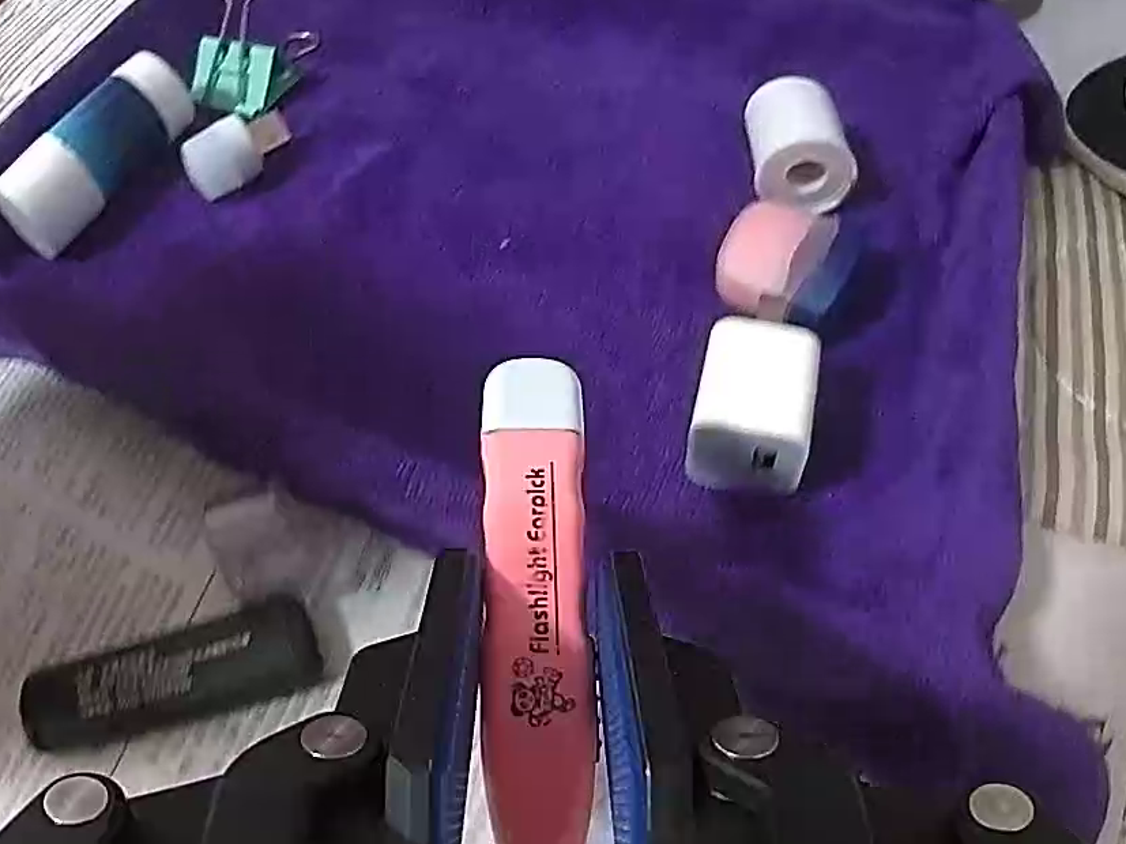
Could a parallel gripper set to 10 mm close around the white charger at (x=752, y=415)?
(A) No
(B) Yes
A
whats closer to the camera the white roll at (x=797, y=139) or the pink pen
(A) the pink pen
(B) the white roll
A
Tell me how far into the scene the white charger at (x=752, y=415) sits, measured from the camera.
(A) 22 mm
(B) 171 mm
(C) 86 mm
(D) 43 mm
B
